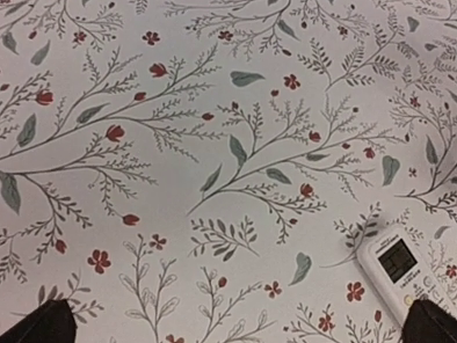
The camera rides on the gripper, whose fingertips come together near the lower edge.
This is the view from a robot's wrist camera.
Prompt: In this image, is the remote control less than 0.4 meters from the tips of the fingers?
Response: Yep.

